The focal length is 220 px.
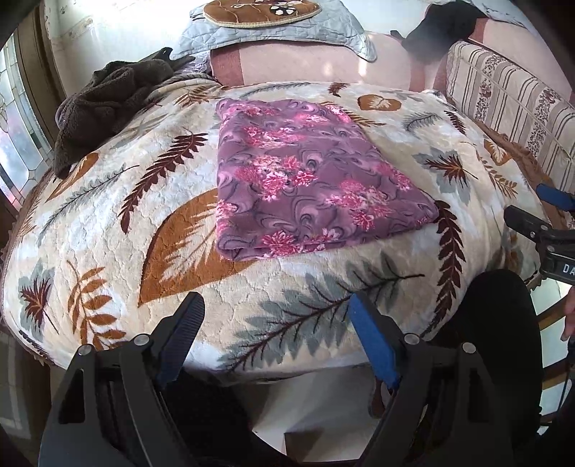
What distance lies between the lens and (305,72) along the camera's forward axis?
0.558 m

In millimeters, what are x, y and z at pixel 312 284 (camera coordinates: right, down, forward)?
(29, 42, 183)

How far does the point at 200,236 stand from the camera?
207 millimetres

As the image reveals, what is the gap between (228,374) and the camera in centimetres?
16.9

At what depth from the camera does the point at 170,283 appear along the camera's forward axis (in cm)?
17.9

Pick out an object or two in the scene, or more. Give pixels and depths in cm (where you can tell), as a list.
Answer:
- folded garment (309,183): 20.3 cm
- leaf-patterned blanket (108,230): 20.7 cm
- heaped towel (108,97)

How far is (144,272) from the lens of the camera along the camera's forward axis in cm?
18.1

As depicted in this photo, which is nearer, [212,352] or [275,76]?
[212,352]

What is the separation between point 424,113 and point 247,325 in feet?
2.004

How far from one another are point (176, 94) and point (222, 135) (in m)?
0.427

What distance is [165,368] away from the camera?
6.0 centimetres

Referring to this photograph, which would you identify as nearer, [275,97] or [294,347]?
[294,347]

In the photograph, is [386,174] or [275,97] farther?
[275,97]

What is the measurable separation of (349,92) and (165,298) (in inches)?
23.50

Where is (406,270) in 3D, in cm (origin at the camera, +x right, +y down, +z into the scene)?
(12.6, 3.5, 18.9)

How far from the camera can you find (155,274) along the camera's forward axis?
181mm

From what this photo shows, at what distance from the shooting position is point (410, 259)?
19.4cm

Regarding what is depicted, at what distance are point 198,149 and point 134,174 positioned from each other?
0.105 metres
